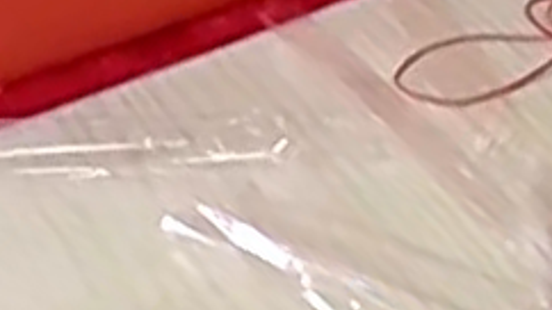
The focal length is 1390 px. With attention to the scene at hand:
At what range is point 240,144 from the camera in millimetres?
349

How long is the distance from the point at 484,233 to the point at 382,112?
0.152 feet

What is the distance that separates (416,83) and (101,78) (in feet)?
0.266

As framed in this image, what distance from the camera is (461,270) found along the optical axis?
0.319 m

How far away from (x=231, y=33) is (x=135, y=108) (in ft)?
0.108

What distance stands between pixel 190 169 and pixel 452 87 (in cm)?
7.0

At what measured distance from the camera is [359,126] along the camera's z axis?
348 millimetres

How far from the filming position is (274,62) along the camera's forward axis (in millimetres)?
365

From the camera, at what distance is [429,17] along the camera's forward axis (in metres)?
0.369

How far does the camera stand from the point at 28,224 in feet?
1.132

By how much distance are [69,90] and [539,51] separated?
12.1 cm

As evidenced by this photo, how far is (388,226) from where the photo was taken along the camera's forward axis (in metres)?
0.330

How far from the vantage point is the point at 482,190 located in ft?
1.083

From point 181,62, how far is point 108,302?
72mm

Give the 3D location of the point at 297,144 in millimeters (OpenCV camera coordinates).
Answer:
(5, -3, 347)

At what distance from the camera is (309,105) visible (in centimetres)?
35.5

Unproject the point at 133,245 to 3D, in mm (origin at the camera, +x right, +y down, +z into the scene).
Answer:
(-34, 22, 337)

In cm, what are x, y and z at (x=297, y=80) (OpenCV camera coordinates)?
(0.6, -1.9, 36.0)
